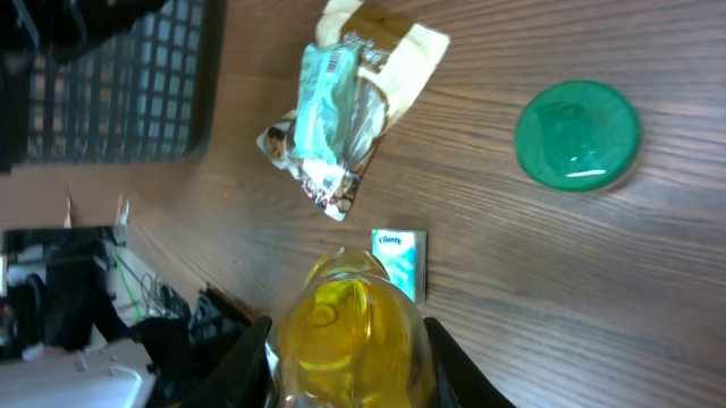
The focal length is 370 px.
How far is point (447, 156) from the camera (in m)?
0.354
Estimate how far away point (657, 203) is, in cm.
25.3
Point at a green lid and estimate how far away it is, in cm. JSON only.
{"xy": [579, 126], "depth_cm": 21.1}
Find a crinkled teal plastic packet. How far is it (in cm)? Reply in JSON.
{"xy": [326, 94], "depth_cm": 36.9}
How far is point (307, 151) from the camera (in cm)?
38.9
